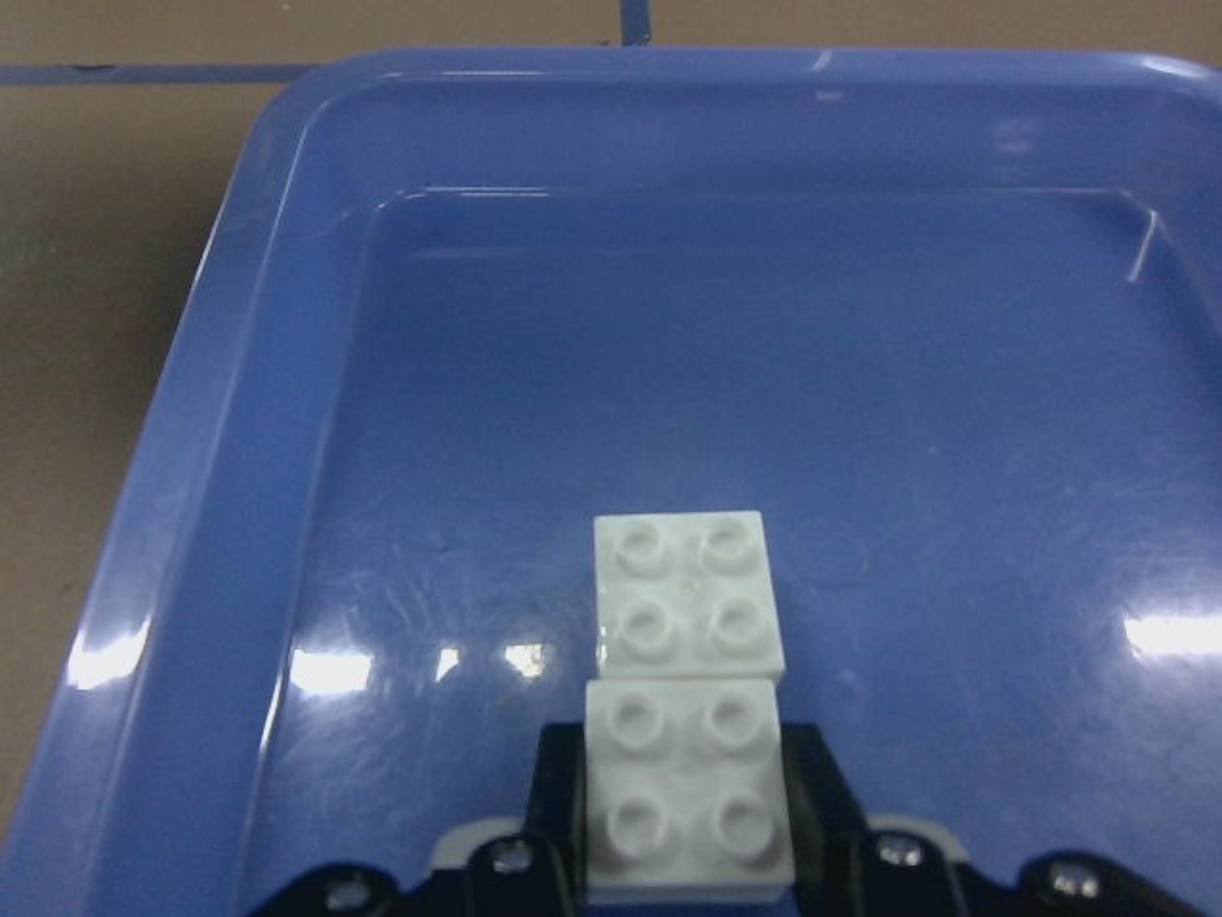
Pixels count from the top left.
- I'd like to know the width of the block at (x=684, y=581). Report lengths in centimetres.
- About 3.1 cm
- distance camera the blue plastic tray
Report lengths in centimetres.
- About 22.9 cm
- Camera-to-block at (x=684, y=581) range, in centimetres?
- About 16.2 cm
